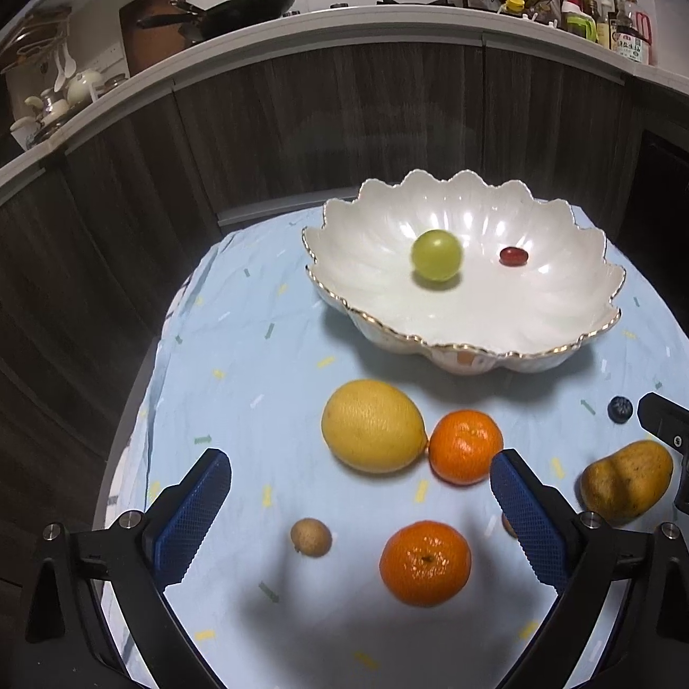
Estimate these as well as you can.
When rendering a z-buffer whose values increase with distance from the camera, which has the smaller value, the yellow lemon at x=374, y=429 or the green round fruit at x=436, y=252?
the yellow lemon
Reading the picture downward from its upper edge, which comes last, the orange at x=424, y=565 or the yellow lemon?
the orange
